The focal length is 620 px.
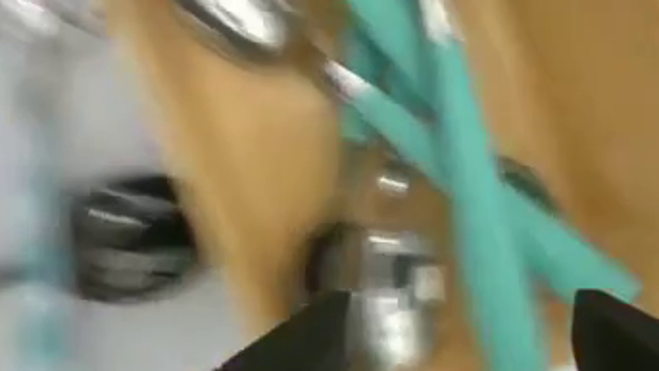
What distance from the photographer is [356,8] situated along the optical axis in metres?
0.193

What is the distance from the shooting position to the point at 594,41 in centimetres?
18.8

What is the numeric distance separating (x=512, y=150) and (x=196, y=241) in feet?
0.389

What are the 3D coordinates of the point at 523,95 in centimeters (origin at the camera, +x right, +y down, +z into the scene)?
(7.3, -3.4, 22.8)

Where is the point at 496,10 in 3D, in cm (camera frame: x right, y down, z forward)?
(6.2, -6.5, 22.6)

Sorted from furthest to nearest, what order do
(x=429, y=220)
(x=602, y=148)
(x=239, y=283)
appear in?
(x=429, y=220)
(x=602, y=148)
(x=239, y=283)

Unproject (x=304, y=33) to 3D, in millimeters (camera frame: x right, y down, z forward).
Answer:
(-8, -51, 213)

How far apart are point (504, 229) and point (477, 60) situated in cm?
7.5

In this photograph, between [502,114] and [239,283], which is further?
[502,114]

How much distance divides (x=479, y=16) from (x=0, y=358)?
208 mm

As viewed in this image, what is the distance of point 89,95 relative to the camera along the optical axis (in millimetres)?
224

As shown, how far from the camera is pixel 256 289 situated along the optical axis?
198mm

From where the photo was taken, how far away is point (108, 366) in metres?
0.227

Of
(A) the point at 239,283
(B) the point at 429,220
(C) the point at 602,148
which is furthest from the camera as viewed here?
(B) the point at 429,220

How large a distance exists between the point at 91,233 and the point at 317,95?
8.8 cm

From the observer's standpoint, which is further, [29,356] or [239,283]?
[29,356]

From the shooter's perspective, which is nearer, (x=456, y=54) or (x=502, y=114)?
(x=456, y=54)

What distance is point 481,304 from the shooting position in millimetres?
178

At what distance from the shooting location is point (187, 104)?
0.673ft

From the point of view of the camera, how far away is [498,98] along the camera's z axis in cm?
22.9

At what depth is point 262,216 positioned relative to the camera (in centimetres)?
22.5

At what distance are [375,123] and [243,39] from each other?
5.1 cm

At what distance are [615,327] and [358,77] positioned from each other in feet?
0.430
